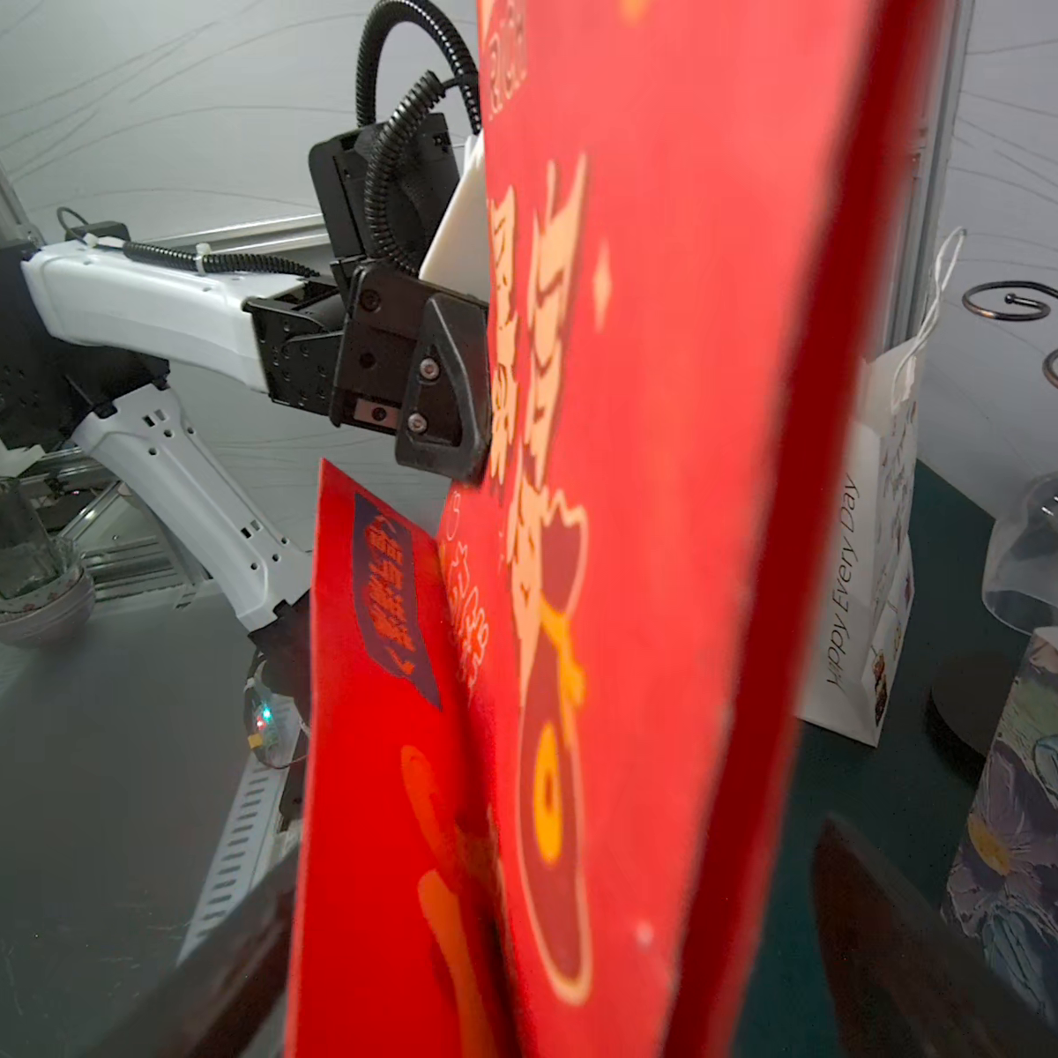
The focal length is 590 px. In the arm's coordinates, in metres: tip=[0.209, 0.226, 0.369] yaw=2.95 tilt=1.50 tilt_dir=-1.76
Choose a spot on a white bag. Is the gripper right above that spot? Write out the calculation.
White bag: pixel (866, 582)
Spot straight below the gripper: below the picture
Error right in the picture ≈ 0.207 m
Error up in the picture ≈ 0.313 m
Picture right, in the arm's axes = (cos(yaw), sin(yaw)) = (cos(2.95), sin(2.95)) = (-0.982, 0.190)
Picture up, in the arm's axes = (-sin(yaw), cos(yaw)) = (-0.190, -0.982)
Move = error right × picture right + error up × picture up = 0.207 × (-0.982, 0.190) + 0.313 × (-0.190, -0.982) = (-0.263, -0.268) m
New position = tip + move = (0.209, 0.226) + (-0.263, -0.268) = (-0.054, -0.042) m
Length of the move = √((-0.263)² + (-0.268)²) = 0.375 m
Lined up (within 0.02 m)? 0.375 ≥ 0.02, so no
